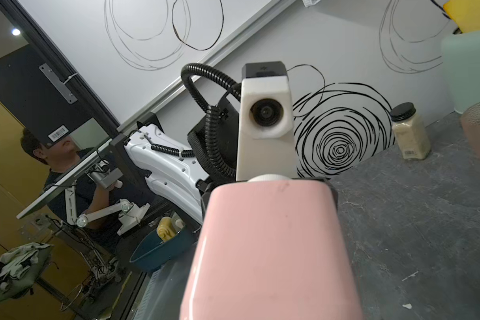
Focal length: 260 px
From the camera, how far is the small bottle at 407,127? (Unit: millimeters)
509 millimeters
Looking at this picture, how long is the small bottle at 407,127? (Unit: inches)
4.4 inches
